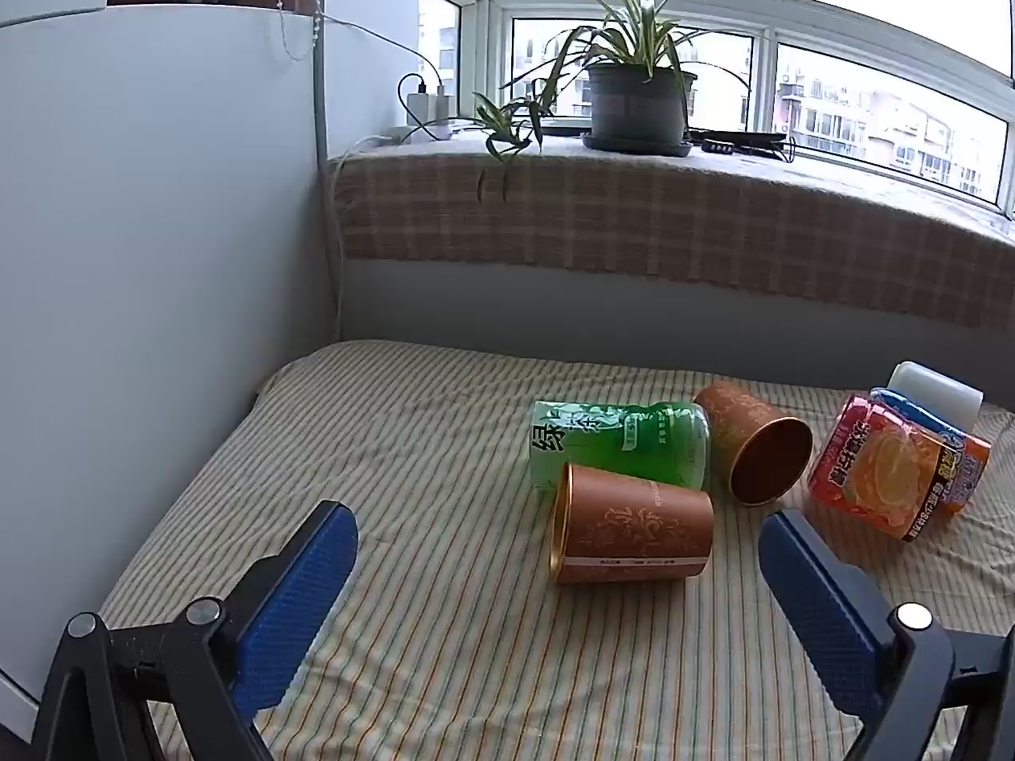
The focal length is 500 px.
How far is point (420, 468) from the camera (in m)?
0.360
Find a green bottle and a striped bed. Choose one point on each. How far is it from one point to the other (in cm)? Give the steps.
Green bottle: at (620, 444), depth: about 31.5 cm
Striped bed: at (470, 665), depth: about 22.7 cm
Offset in the image plane: about 13.9 cm
Depth offset = 31.5 - 22.7 = 8.8 cm
Total distance = sqrt(offset in the image plane^2 + depth offset^2) = sqrt(13.9^2 + 8.8^2) = 16.5 cm
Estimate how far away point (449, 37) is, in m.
1.001
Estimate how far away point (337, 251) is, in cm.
59.5
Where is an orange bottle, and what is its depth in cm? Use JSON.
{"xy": [886, 468], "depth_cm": 27.1}
